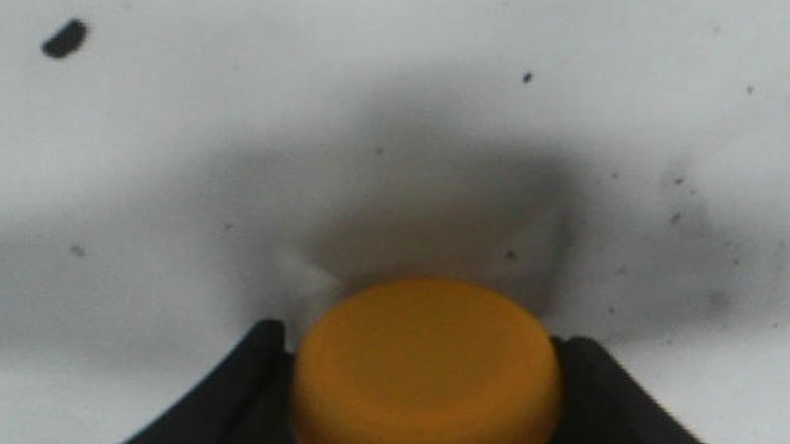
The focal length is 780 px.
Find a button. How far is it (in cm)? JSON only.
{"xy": [426, 393], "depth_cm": 10.0}
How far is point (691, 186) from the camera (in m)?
0.124
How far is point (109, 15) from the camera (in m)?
0.099
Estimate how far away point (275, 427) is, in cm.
10.3
